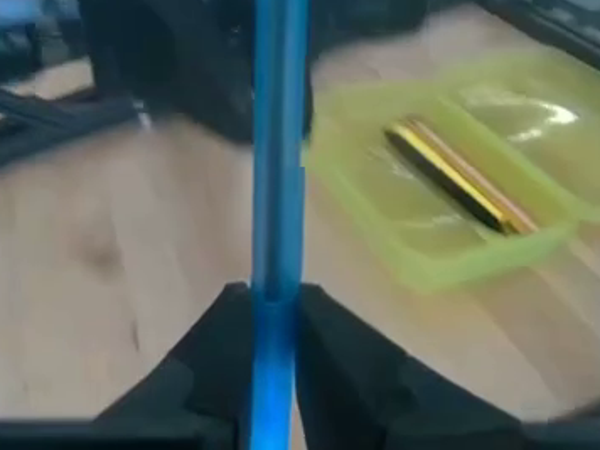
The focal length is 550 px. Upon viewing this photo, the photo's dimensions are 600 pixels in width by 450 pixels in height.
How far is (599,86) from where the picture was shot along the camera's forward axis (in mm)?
546

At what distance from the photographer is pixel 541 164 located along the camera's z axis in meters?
0.49

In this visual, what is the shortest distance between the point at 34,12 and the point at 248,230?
31.7cm

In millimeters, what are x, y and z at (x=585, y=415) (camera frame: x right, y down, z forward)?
(164, 111, 344)

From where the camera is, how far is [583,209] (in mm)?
441

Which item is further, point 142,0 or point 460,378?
point 460,378

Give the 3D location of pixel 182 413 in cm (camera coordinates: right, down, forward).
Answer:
(-1.3, 2.1, 6.0)

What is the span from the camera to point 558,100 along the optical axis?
1.781 ft

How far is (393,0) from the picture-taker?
0.22 m

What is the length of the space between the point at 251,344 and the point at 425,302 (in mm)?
340

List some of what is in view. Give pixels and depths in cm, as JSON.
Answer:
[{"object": "blue pen", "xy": [278, 125], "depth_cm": 9.6}, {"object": "pencil", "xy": [460, 174], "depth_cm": 48.2}, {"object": "short stub", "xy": [265, 428], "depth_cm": 10.5}]

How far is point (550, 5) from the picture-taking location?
0.65 meters

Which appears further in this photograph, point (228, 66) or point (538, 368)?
point (538, 368)

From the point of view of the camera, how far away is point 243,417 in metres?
0.08

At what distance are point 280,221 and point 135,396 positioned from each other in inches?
1.74

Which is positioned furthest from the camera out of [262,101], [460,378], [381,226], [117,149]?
[117,149]

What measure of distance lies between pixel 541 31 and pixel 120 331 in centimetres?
52.7

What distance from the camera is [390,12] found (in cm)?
22.7
